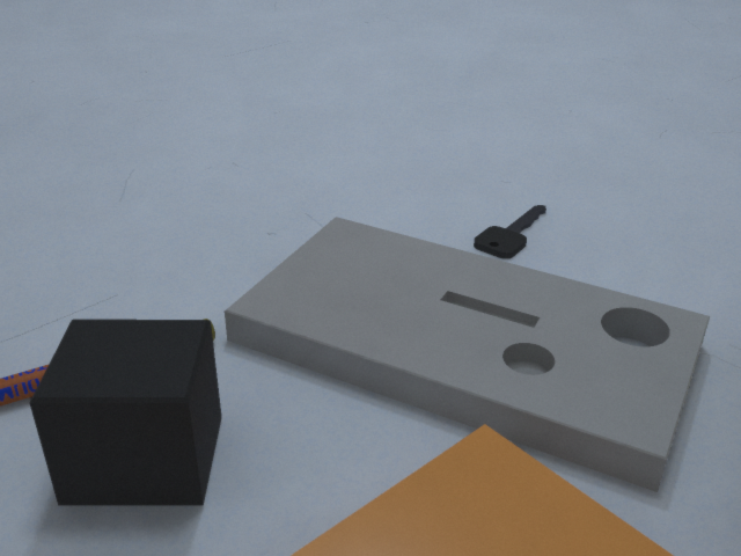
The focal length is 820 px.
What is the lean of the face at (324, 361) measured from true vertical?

0°

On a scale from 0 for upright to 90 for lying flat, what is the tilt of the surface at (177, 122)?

90°

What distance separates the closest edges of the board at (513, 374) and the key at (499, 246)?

0.9 inches

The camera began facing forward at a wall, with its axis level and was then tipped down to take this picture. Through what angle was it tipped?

33°

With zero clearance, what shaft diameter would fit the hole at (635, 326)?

0.9 inches

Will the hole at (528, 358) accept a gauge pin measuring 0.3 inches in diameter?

yes

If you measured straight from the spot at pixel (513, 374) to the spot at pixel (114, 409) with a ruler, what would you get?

4.8 inches

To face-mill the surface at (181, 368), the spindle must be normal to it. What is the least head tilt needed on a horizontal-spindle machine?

90°

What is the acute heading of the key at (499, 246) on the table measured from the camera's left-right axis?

53°

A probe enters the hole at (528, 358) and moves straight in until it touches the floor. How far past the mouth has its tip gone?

0.3 inches

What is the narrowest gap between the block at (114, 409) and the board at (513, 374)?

1.4 inches

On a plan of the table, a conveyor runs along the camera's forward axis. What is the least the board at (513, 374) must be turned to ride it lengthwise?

63°

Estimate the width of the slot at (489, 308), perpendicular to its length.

0.3 inches

